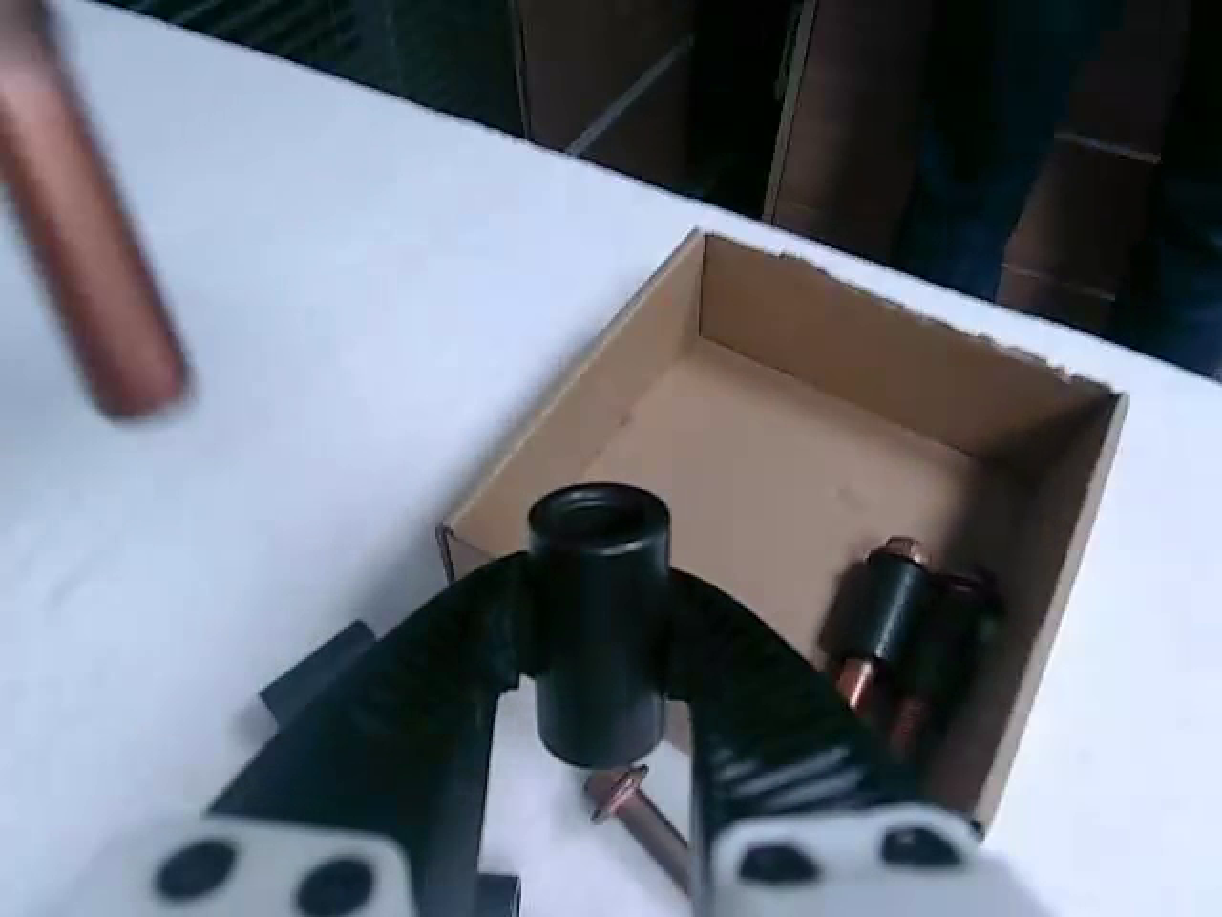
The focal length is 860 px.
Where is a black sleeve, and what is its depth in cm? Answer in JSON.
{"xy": [598, 610], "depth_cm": 12.4}
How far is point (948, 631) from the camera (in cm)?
25.1
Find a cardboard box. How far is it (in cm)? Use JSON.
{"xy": [900, 383], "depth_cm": 31.8}
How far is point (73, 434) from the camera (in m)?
0.31
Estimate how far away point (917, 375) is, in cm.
31.3
